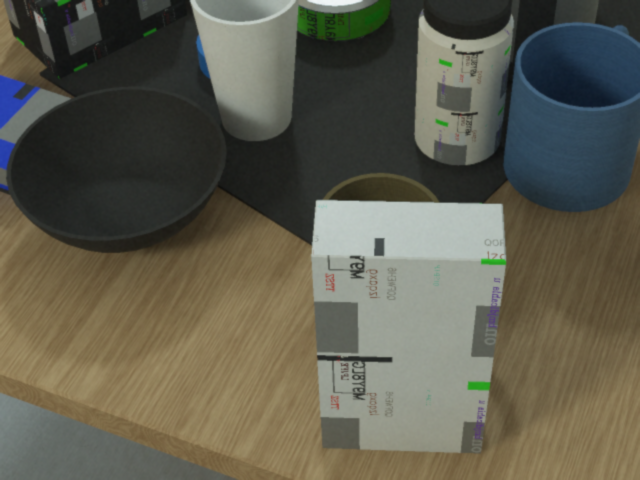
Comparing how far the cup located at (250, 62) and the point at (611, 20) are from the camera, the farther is the point at (611, 20).
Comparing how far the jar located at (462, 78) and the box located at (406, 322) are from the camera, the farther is the jar.
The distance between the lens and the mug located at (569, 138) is 29 inches.
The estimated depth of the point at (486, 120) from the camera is 31 inches.
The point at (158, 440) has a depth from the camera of 27 inches.
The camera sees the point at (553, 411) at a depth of 27 inches.
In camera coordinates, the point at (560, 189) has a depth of 30 inches.
